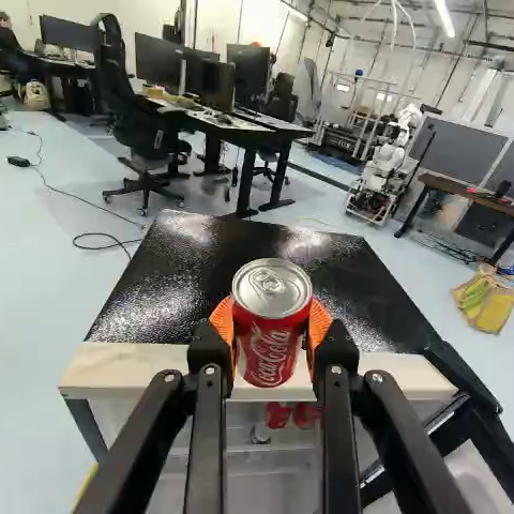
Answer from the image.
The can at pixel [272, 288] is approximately 3.7 cm in width.
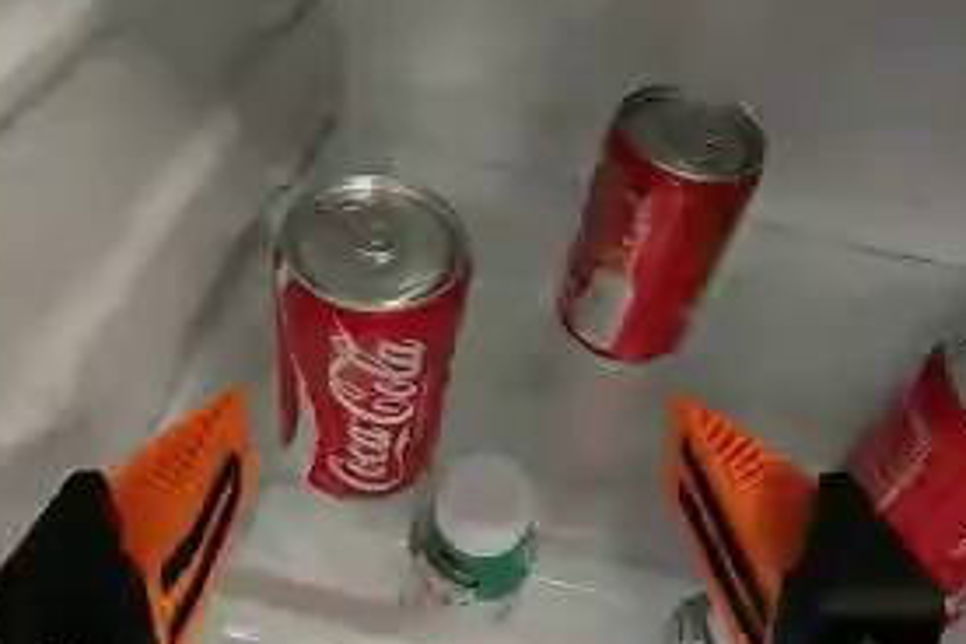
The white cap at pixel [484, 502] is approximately 3.9 cm in width.
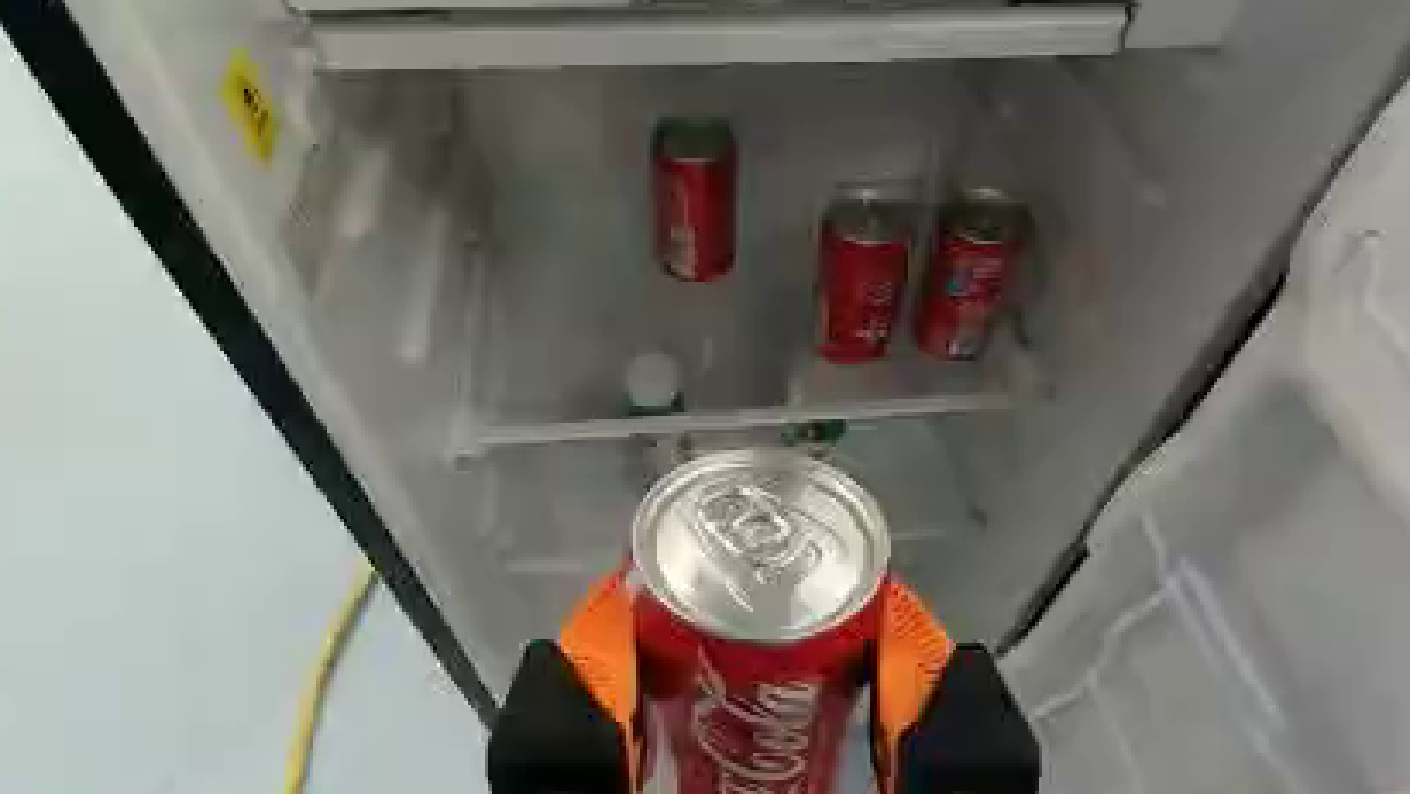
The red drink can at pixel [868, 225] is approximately 5.2 cm in width.
